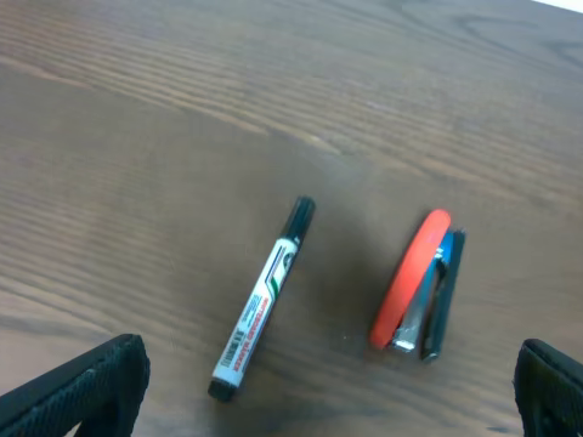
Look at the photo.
what's the camera-frame offset from the box cutter seen at (434, 254) to the black-and-white marker pen seen at (236, 356) (left/right, up/down, forward/back)?
4.7 in to the left, 2.0 in down and 1.7 in back
Is the box cutter narrow enough to fit in the gripper, which opens to 1 in? (yes/no)
no
